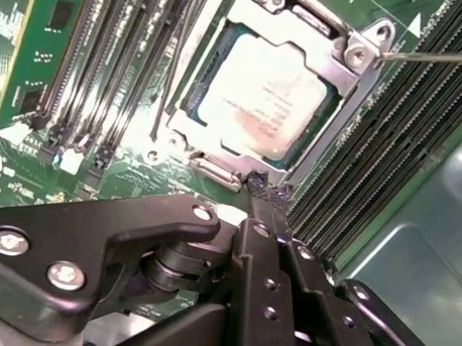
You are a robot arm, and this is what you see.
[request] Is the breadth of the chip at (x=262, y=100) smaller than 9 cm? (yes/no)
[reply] Yes
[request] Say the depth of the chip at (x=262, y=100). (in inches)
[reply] 6.5 in
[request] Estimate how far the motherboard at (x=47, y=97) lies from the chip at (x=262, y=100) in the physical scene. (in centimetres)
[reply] 8.8 cm
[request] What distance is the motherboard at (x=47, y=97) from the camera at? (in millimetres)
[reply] 163 mm
